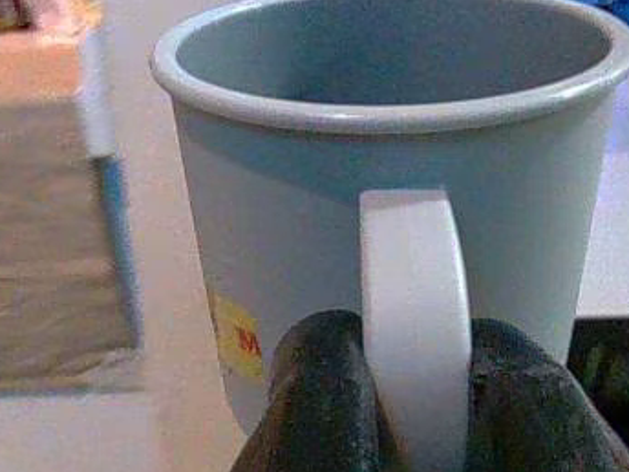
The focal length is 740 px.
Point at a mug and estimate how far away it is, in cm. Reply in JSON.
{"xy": [392, 143], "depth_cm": 9.6}
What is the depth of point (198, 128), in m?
0.115
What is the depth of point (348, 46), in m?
0.166
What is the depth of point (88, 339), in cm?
44.4
